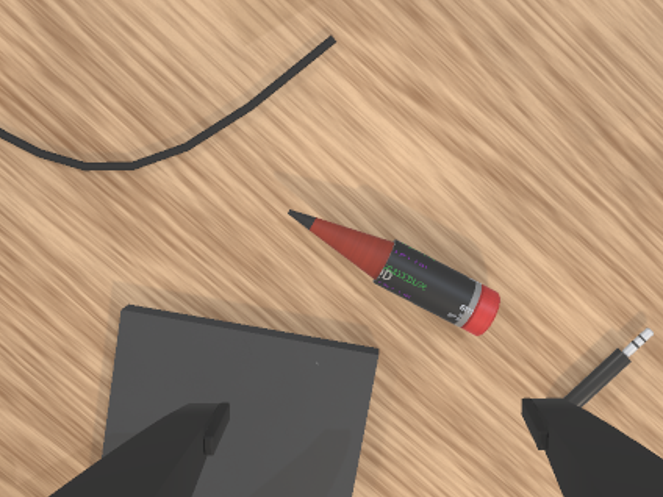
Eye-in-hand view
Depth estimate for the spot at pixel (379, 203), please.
Around 247 mm.

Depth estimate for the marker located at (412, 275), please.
Around 233 mm.

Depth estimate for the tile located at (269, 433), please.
Around 262 mm.

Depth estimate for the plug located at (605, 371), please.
Around 247 mm.

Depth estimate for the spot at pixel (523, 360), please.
Around 256 mm.

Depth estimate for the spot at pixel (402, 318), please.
Around 256 mm.

